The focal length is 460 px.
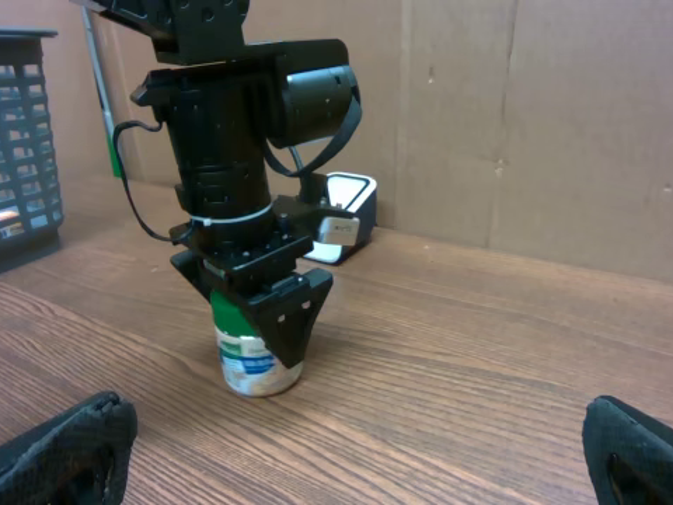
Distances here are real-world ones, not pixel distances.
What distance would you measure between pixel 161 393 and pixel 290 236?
0.18 m

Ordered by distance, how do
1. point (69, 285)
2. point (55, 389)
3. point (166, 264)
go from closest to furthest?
point (55, 389) < point (69, 285) < point (166, 264)

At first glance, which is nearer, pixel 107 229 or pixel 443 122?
pixel 443 122

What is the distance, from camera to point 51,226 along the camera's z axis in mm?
646

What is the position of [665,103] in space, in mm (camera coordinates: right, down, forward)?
(360, -163, 469)

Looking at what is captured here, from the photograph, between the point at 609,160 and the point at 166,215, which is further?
the point at 166,215

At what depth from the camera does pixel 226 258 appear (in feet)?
1.00

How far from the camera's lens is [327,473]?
30.6 centimetres

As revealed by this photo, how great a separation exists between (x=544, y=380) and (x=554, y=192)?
11.05 inches

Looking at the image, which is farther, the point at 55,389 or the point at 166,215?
the point at 166,215

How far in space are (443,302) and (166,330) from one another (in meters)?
0.29

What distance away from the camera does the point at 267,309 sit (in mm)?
295

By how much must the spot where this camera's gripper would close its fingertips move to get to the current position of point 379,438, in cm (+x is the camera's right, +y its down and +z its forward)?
(2.5, 10.1, 23.7)

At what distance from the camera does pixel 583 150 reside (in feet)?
1.73

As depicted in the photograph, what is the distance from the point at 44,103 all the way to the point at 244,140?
0.45 m

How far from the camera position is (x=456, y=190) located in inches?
24.89

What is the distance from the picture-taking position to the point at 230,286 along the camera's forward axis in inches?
12.04

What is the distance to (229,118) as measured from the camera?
0.28m

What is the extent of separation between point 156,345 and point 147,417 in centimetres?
9.9

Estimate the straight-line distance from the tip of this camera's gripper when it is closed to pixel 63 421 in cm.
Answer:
5.5

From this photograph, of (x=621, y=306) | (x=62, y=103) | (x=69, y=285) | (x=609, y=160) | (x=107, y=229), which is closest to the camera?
(x=621, y=306)

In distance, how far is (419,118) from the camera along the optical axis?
0.62 meters

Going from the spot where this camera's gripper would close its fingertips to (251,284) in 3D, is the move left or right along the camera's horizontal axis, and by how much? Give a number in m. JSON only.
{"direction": "left", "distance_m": 0.061}

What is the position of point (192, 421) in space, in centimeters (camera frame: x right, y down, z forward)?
(-10.9, 12.9, 35.5)

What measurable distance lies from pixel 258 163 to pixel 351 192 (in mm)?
328

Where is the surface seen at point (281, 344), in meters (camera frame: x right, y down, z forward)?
(-0.038, 0.065, 0.325)

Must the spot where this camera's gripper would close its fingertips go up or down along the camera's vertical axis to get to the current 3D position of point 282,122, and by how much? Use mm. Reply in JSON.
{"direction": "up", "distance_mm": 115}
